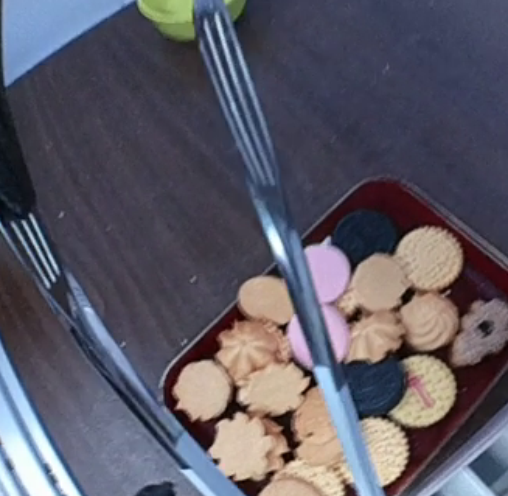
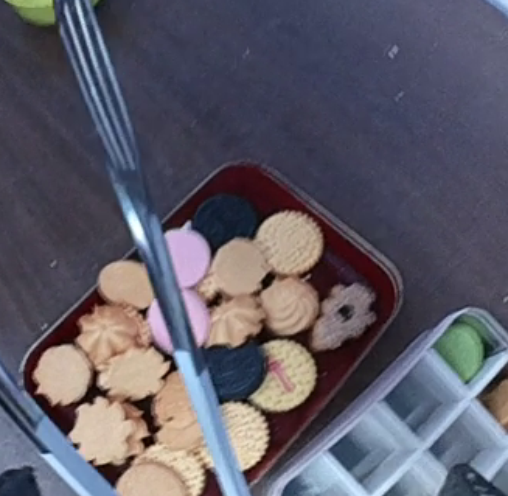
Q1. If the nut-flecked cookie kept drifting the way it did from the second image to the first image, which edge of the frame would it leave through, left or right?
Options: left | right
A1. right

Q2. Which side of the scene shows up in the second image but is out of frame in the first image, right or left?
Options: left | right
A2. right

